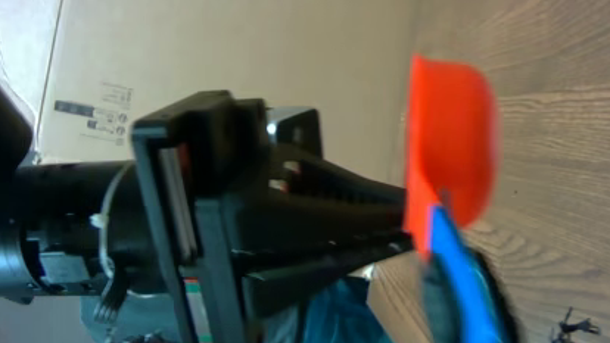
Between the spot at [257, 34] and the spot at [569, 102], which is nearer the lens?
The spot at [569, 102]
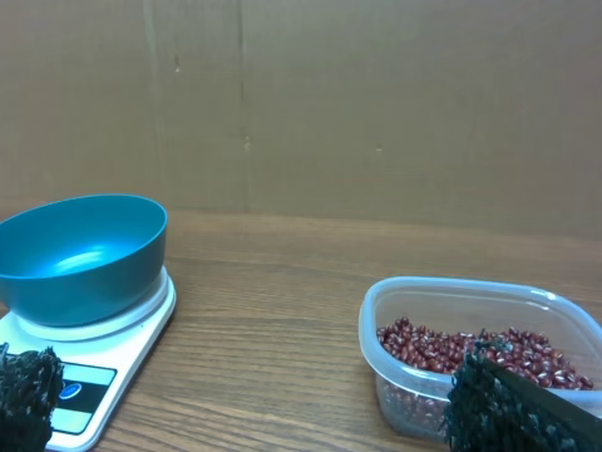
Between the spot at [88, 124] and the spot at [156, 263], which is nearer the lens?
The spot at [156, 263]
